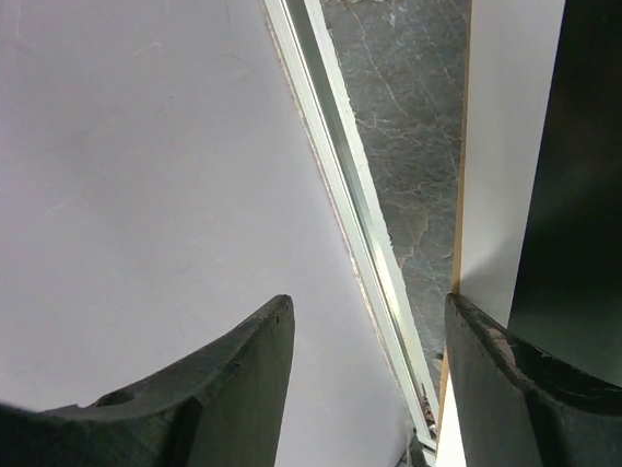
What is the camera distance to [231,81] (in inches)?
8.07

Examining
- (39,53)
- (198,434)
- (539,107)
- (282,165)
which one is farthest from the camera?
(282,165)

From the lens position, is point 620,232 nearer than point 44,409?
Yes

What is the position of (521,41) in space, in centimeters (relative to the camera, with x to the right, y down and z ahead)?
(4.0, -3.7, 8.6)

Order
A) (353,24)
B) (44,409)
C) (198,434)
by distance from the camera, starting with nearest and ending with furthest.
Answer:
1. (198,434)
2. (353,24)
3. (44,409)

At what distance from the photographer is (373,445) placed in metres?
0.338

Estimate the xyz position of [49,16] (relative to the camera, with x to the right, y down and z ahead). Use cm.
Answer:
(-8.0, -6.7, 15.9)

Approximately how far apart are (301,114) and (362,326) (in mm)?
140

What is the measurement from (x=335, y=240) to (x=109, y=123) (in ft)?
0.426

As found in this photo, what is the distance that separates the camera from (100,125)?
0.575 feet

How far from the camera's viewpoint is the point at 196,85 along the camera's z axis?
0.196m

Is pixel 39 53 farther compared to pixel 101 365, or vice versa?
pixel 101 365

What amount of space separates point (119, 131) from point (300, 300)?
12.4cm

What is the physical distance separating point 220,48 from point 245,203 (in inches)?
2.61

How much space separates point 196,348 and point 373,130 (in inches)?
5.50

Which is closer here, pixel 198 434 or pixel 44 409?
pixel 198 434

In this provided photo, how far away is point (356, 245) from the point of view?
266mm

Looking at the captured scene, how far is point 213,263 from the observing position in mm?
218

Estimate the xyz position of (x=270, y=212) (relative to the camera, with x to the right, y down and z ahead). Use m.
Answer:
(-0.019, -0.010, 0.233)

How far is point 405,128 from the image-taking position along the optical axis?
120 mm

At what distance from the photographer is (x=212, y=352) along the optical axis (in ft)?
0.325

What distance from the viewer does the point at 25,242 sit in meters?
0.168

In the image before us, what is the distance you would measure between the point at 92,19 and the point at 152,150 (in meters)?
0.047
